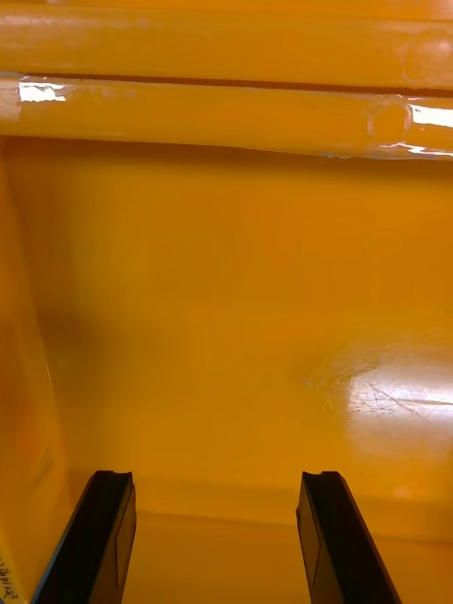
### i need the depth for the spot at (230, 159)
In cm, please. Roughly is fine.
17cm from the camera.

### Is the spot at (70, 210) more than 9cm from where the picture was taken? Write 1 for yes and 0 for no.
1

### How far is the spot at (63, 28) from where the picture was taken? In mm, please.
97mm.

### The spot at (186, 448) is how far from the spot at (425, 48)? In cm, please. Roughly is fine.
I'd say 24cm.

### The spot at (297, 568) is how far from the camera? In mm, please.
263mm, roughly.

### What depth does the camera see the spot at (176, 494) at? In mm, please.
Roughly 275mm.

